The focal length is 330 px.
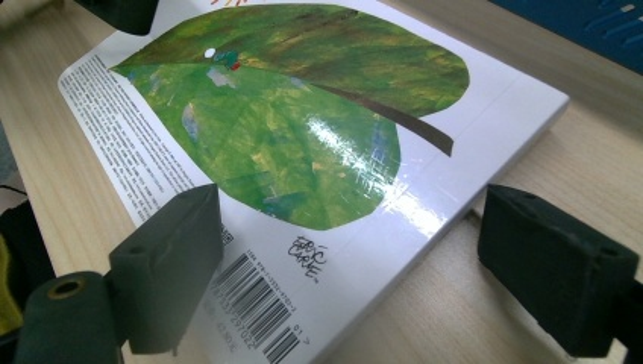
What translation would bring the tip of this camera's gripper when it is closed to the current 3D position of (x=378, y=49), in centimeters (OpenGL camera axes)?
(1.3, 5.9, -1.1)

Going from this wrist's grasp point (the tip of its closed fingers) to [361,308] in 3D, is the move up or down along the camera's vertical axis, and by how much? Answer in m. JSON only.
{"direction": "down", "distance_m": 0.022}

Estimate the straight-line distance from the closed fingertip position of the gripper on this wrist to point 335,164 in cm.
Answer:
2.3

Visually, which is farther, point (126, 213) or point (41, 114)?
point (41, 114)

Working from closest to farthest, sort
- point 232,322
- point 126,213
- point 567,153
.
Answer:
point 232,322 → point 567,153 → point 126,213

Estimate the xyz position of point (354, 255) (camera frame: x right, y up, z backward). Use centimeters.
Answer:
(0.9, -1.8, -8.3)

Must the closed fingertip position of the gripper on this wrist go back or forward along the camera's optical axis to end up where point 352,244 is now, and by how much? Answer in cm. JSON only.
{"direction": "back", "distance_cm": 2.8}

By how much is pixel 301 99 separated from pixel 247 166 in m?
0.029

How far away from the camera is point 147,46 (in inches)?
6.17

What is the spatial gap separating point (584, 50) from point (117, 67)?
19.9 cm

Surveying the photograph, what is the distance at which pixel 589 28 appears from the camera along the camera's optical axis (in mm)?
117

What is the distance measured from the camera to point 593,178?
0.103 meters

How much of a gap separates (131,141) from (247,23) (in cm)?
7.2

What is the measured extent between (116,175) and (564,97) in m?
0.157

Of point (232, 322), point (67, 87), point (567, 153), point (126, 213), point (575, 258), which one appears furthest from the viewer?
point (67, 87)

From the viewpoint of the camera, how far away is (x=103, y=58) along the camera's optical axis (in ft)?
0.542

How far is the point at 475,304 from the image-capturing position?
9.6cm

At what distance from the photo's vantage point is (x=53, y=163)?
0.155 m

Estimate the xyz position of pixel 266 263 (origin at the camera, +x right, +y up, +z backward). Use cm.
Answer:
(-1.4, -2.1, -8.7)

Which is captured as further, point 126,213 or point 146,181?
point 126,213

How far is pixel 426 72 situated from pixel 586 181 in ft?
0.202

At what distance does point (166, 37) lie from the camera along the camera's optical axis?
0.157 metres

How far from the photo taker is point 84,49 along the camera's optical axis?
0.187 m

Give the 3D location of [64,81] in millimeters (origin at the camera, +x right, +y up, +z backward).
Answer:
(-133, 53, -170)

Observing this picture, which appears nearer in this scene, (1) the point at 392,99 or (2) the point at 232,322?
(2) the point at 232,322

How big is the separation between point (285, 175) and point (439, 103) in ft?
0.184

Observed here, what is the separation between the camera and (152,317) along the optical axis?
59 millimetres
